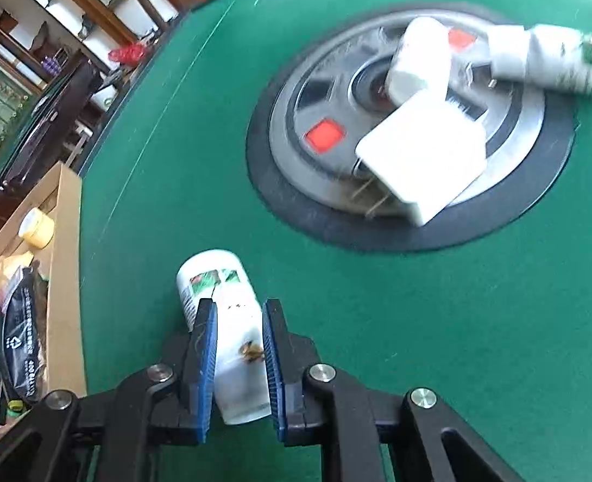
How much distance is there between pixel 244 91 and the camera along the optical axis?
0.913 feet

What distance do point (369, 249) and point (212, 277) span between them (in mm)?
74

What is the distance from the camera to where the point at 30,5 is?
1.78 meters

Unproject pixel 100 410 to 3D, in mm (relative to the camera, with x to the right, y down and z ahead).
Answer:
(-44, 42, 62)

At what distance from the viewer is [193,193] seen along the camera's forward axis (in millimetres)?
241

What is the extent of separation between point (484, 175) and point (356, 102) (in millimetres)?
99

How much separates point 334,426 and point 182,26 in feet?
2.23

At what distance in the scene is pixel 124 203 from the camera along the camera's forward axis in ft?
0.94

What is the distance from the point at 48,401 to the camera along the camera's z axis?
5.6cm

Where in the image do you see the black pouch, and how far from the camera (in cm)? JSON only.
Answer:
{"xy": [21, 353], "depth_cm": 18.5}

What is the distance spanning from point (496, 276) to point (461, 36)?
0.17 m

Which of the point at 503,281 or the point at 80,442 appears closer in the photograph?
the point at 80,442

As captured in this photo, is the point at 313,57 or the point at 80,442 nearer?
the point at 80,442

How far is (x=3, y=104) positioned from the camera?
6.553 ft

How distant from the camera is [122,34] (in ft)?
7.08

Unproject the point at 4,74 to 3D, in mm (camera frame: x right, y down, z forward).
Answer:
(-2677, -1575, 1943)

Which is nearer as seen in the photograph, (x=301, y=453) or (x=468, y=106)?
(x=301, y=453)

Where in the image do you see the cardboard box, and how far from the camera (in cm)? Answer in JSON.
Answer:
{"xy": [67, 288], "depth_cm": 22.8}

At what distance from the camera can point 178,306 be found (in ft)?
0.64
